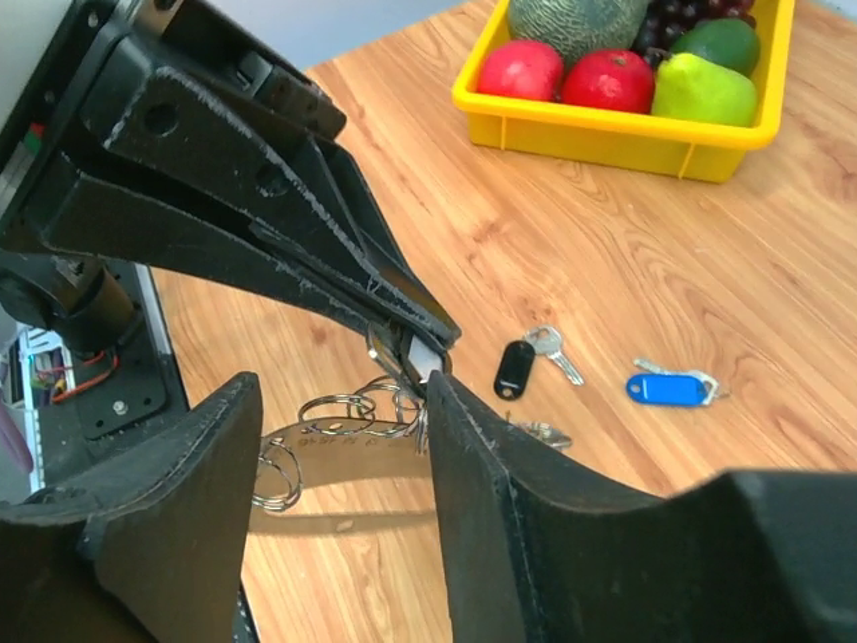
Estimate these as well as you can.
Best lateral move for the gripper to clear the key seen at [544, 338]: left.
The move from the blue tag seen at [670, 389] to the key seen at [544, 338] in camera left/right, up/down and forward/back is 0.07 m left, 0.03 m up and 0.04 m forward.
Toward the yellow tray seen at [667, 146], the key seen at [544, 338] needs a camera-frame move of 0.11 m right, 0.15 m up and 0.03 m forward.
